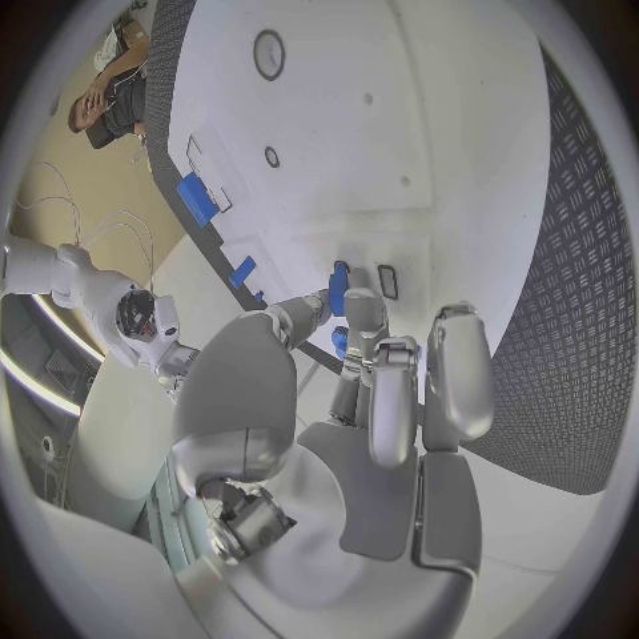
* **farther object (the spot at (242, 175) | the spot at (304, 131)):** the spot at (242, 175)
* **d(the spot at (242, 175), the spot at (304, 131)):** 92 mm
* **direct distance the spot at (314, 218)–the spot at (313, 221):** 3 mm
* **depth reading for the spot at (342, 169):** 75 mm
* **depth offset the spot at (313, 221) relative to the spot at (467, 234):** 61 mm
* **the spot at (209, 214) depth:** 191 mm
* **the spot at (314, 218) distance from viewpoint:** 120 mm
